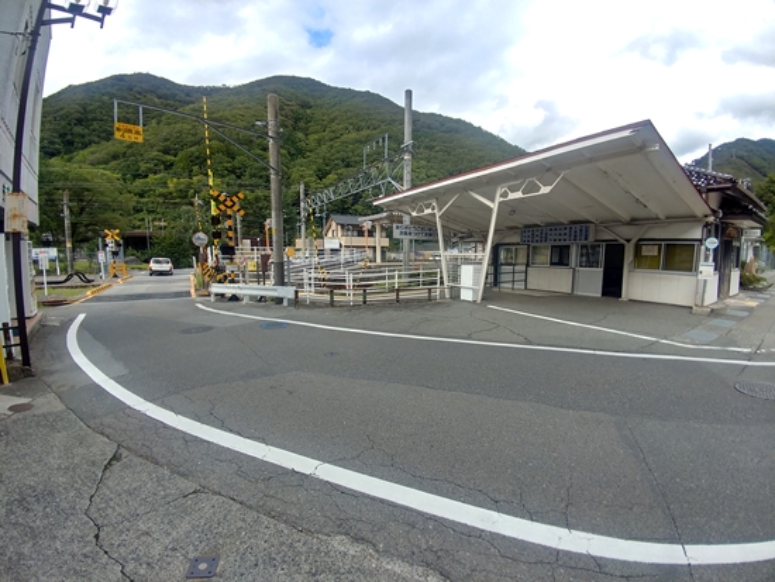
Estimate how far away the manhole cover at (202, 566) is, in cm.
216.8
